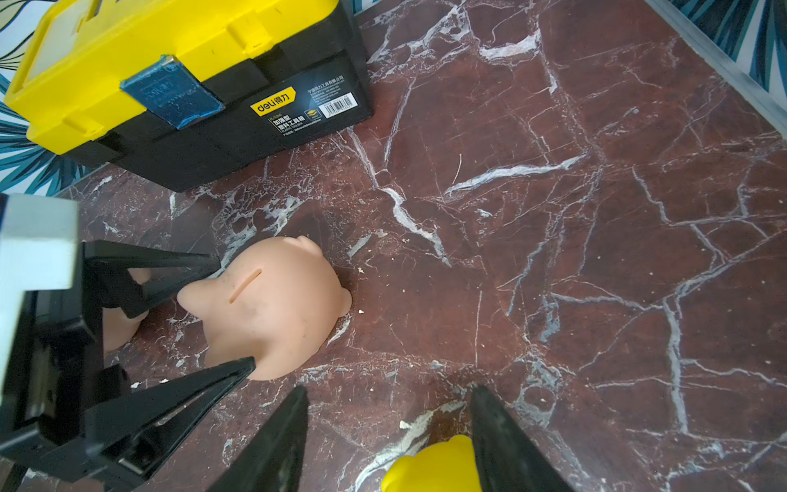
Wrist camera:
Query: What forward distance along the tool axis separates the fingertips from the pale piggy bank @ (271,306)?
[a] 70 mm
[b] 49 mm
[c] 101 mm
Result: c
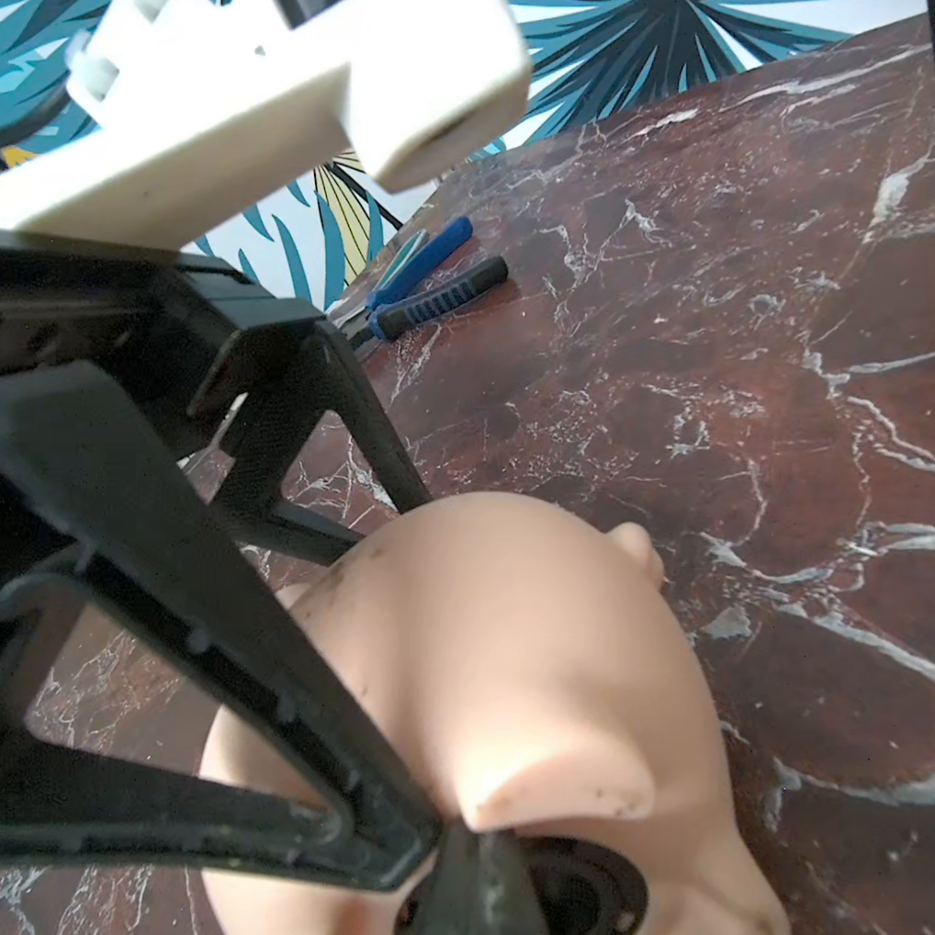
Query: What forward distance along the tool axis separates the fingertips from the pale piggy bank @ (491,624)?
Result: 25 mm
